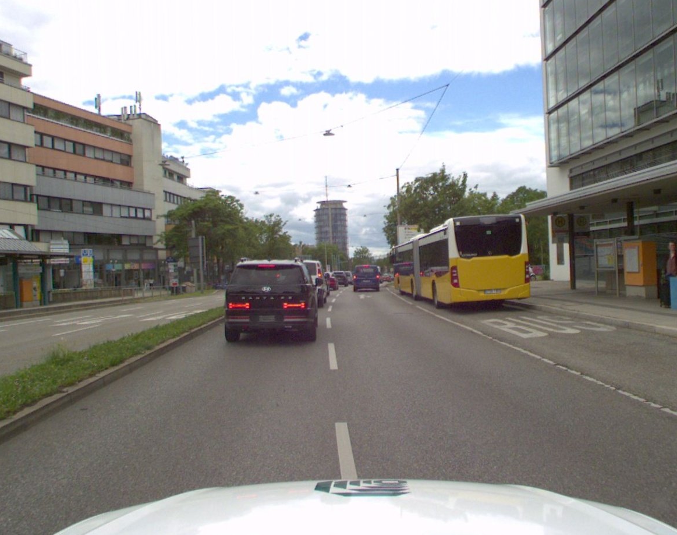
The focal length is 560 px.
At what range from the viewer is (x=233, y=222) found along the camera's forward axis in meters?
73.4

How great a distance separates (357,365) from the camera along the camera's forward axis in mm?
9022

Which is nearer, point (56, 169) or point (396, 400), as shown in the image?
point (396, 400)

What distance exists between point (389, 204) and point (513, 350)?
4738 centimetres

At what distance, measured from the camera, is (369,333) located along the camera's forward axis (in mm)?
13233

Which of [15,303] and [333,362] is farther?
[15,303]

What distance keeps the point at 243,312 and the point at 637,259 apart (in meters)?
13.3

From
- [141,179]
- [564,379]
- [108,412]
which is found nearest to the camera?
[108,412]

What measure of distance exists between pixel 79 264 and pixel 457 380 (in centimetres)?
6808

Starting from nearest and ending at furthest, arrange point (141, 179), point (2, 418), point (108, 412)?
point (2, 418) < point (108, 412) < point (141, 179)

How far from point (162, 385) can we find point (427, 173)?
1229 inches

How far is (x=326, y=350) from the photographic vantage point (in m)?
10.5

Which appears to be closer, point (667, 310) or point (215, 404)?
point (215, 404)

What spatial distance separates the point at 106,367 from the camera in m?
7.93

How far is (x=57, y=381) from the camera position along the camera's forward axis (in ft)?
23.1

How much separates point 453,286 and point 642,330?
268 inches

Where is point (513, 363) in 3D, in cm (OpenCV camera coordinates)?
(274, 148, 874)

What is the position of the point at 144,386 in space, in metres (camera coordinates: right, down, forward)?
(-2.56, 1.56, 7.55)

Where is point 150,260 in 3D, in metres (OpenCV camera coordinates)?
(-25.59, -0.90, 77.76)

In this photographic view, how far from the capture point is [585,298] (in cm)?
1814

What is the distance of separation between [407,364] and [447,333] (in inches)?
169

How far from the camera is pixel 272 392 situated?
7.08 meters

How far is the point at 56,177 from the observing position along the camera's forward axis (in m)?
65.6
